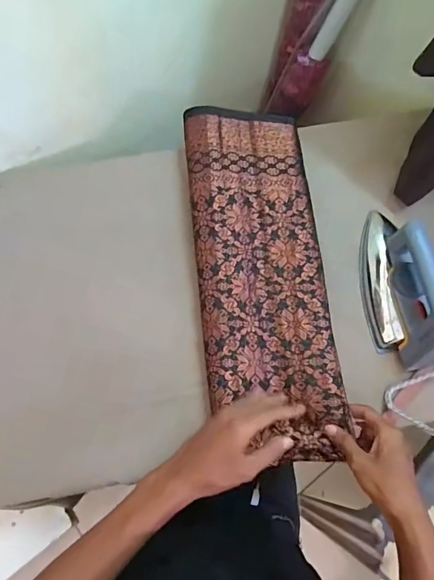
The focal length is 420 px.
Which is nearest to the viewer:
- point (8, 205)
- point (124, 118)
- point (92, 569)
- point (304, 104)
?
point (92, 569)

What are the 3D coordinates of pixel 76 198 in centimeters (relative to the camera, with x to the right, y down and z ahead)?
(-23.6, -15.2, 69.2)

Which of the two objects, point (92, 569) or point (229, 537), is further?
point (229, 537)

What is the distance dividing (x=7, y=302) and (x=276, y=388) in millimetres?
422

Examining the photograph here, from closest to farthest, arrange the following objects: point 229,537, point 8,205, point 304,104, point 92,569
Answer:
point 92,569 → point 229,537 → point 8,205 → point 304,104

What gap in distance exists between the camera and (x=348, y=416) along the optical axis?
0.513m

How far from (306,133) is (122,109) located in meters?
0.329

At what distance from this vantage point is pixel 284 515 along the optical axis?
0.616 metres

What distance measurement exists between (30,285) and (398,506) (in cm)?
57.8

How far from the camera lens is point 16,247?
2.087ft

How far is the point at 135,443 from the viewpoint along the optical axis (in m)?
0.737

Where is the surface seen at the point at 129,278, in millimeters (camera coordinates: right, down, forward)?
(-160, -22, 759)

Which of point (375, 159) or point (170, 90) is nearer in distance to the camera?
point (375, 159)

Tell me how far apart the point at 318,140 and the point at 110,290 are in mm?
428

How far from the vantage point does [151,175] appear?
0.747 meters

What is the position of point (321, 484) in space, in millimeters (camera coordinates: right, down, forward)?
(315, 588, 1266)

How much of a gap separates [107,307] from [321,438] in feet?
1.391

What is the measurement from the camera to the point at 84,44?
0.619 m

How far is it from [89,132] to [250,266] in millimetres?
392

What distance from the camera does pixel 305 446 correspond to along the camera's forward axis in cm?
50.0

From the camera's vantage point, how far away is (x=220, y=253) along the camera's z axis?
0.566 meters

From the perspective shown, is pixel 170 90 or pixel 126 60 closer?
pixel 126 60

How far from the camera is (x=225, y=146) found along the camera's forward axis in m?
0.612
